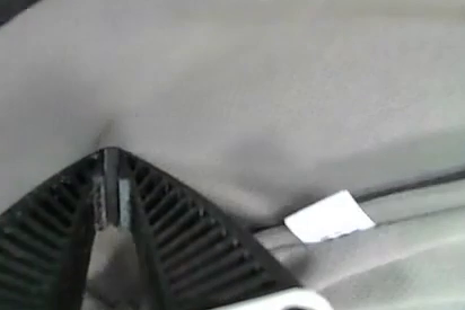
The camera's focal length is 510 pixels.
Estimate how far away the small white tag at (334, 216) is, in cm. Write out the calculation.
True span ≈ 2.2 cm
Endpoints: (291, 231), (361, 208)
Apparent span = √((361 − 291)² + (231 − 208)²) = 74 px
Depth = focal length × true span ÷ apparent span = 510 × 2.2 ÷ 74 = 15.2 cm
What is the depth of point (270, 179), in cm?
15.3
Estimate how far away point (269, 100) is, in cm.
14.4
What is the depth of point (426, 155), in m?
0.152
